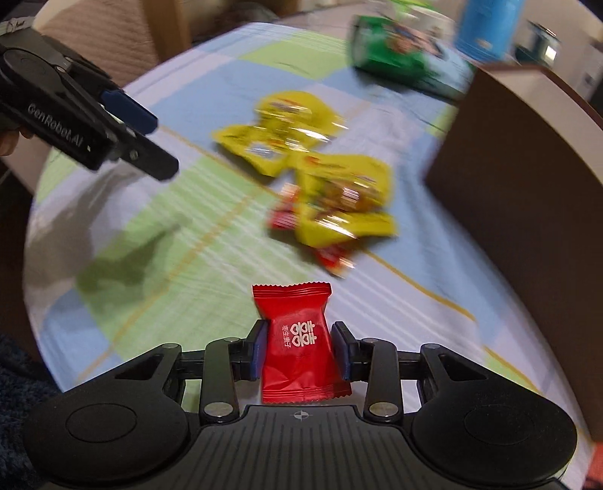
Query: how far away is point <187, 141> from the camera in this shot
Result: 9.3 in
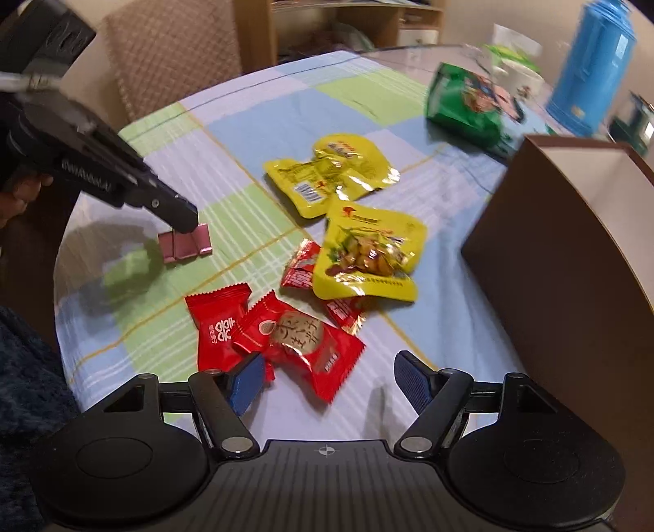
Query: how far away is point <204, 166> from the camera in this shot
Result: 11.1 in
